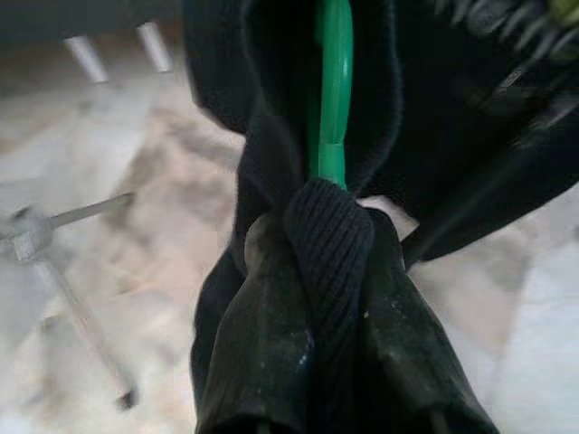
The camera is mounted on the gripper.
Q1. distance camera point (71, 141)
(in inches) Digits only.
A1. 34.9

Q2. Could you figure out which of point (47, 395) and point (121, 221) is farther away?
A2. point (121, 221)

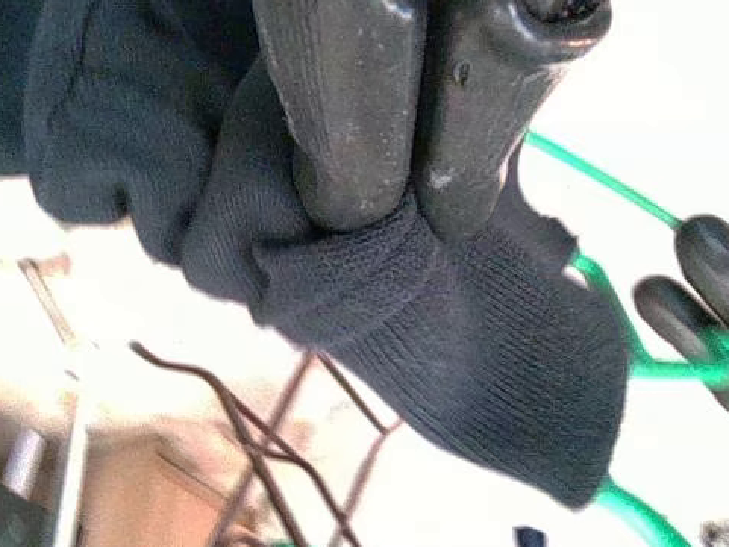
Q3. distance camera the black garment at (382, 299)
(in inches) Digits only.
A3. 3.5

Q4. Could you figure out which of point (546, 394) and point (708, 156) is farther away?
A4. point (708, 156)

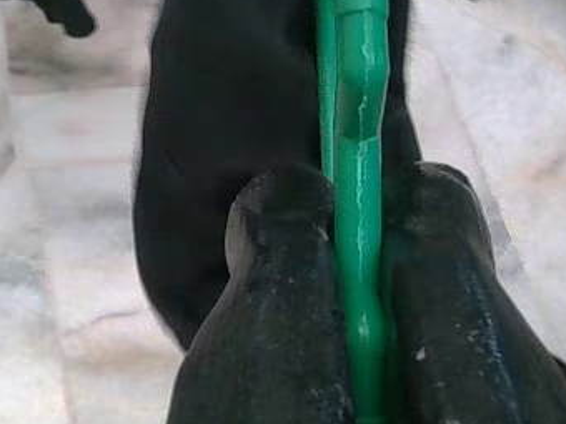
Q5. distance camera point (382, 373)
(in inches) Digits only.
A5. 2.7

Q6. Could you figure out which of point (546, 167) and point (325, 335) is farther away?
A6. point (546, 167)

